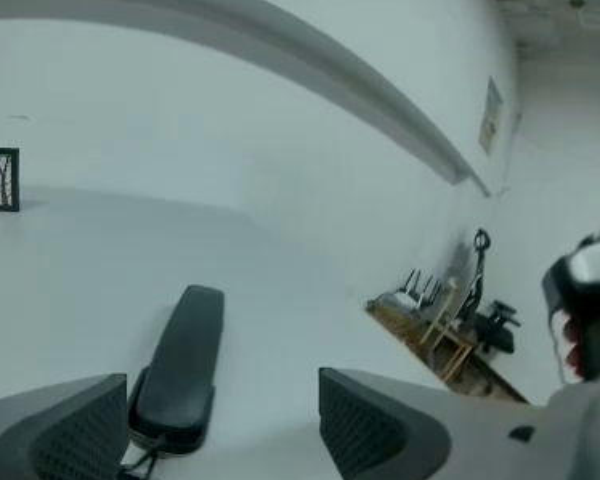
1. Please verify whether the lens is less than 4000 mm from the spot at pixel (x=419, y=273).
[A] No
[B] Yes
B
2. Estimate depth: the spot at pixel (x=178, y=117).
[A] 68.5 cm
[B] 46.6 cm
A
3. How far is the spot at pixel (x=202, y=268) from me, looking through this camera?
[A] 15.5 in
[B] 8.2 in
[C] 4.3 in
A
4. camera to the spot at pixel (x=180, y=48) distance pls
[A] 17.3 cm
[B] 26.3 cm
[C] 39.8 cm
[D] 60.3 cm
D
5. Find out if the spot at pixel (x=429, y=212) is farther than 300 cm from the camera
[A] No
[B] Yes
A
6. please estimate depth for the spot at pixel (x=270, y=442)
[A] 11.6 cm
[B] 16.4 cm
B
